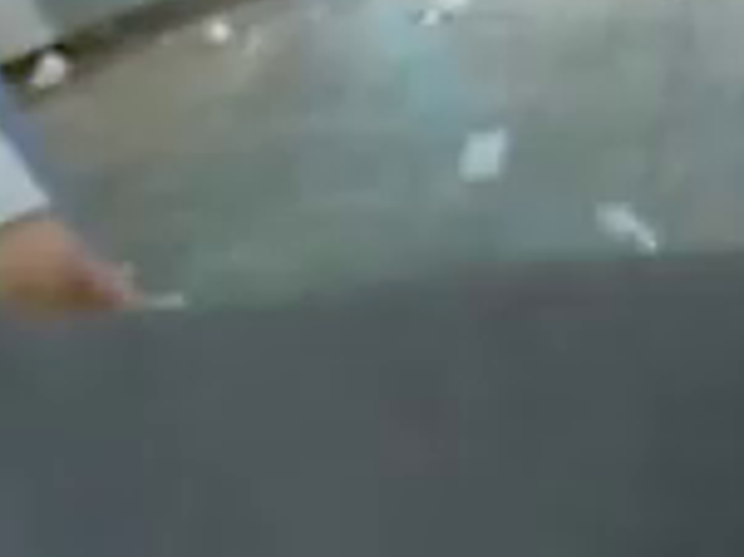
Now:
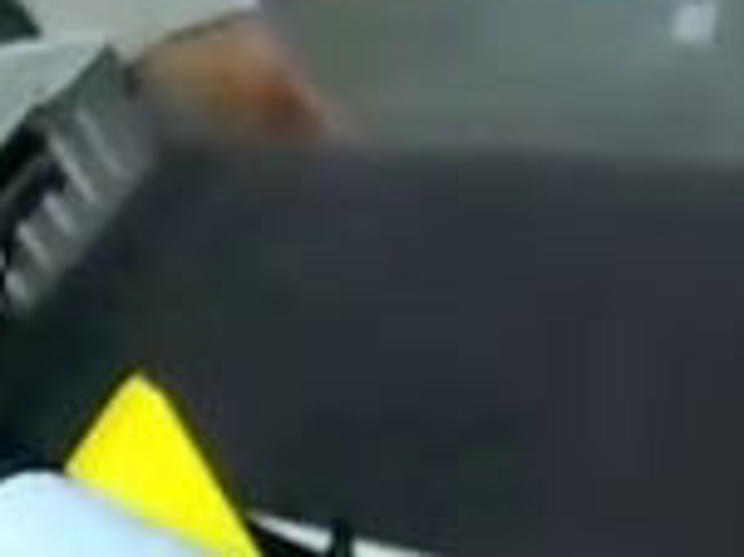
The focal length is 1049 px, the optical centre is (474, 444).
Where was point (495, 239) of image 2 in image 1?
[137, 380]
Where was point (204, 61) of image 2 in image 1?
[6, 257]
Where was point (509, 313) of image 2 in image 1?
[138, 434]
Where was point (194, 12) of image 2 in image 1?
out of view
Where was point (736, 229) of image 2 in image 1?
[296, 343]
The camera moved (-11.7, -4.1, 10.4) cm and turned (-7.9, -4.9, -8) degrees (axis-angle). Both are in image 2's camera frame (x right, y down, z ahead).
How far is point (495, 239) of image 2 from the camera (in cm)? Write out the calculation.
Match in image 1: (137, 380)
Lens distortion: too large to triangulate
Depth by eye ≈ 37.7 cm
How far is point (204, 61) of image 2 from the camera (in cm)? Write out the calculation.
Match in image 1: (6, 257)
Lens distortion: too large to triangulate
Depth by eye ≈ 97.0 cm
